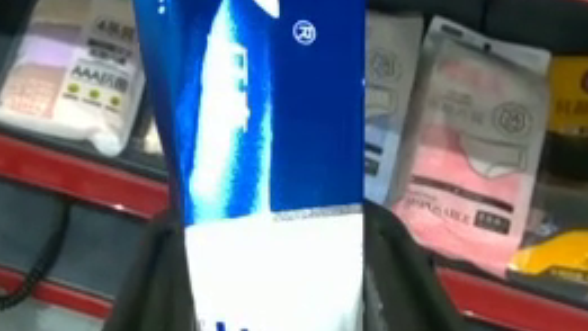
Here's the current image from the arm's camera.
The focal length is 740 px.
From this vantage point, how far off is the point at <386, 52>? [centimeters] 70.2
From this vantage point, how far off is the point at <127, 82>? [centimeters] 67.1
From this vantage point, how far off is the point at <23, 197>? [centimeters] 104.7
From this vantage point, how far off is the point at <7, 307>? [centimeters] 97.4
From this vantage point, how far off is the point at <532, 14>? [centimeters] 79.8
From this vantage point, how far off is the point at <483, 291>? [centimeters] 68.5
